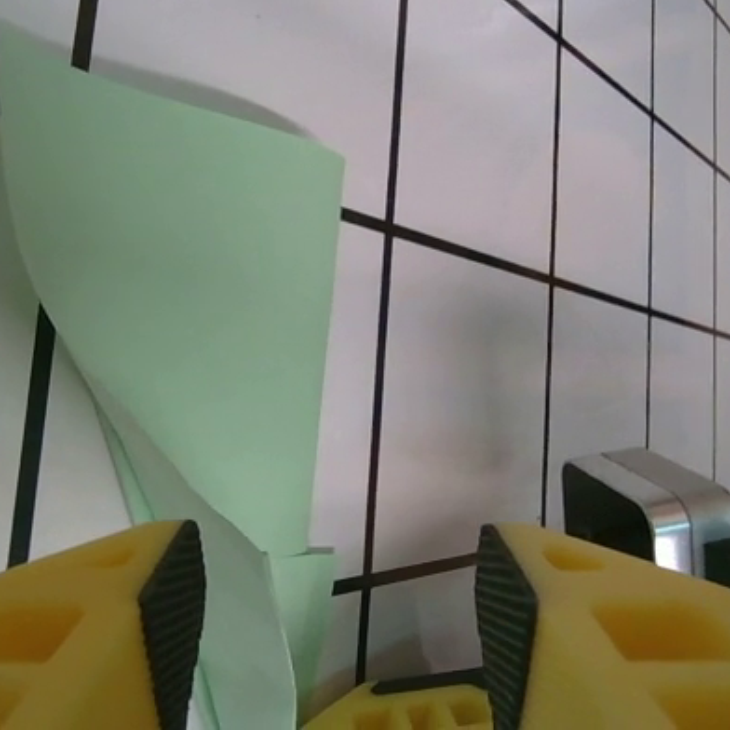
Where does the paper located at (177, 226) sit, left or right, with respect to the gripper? Pretty sure it's left.
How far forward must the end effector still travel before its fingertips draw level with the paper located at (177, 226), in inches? Something like 3.3 in.
